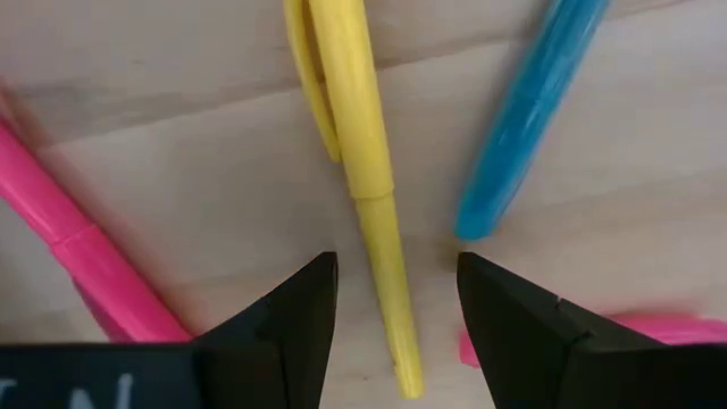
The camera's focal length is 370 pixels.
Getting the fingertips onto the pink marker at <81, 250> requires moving 8.8 centimeters left, 1.0 centimeters up and 0.7 centimeters back.
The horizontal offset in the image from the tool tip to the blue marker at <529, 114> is 3.0 centimeters right.
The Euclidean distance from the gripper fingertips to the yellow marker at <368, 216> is 2.2 centimeters.
